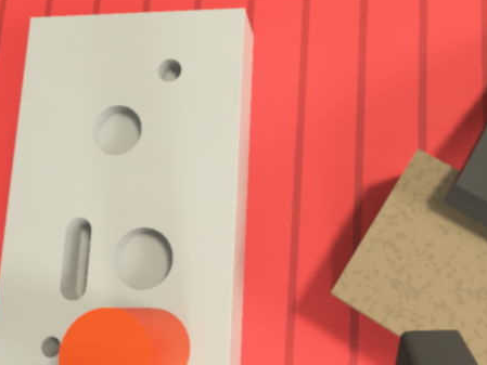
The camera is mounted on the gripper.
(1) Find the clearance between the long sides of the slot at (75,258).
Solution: about 1.5 centimetres
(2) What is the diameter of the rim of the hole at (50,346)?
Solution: about 1.1 centimetres
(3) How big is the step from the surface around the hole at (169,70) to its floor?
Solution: about 1.4 centimetres
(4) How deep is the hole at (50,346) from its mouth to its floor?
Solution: about 1.8 centimetres
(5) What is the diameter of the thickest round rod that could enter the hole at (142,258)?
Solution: about 3.2 centimetres
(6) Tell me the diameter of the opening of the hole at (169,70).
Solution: about 1.3 centimetres
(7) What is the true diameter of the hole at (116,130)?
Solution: about 2.8 centimetres
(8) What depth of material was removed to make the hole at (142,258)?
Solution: about 1.4 centimetres
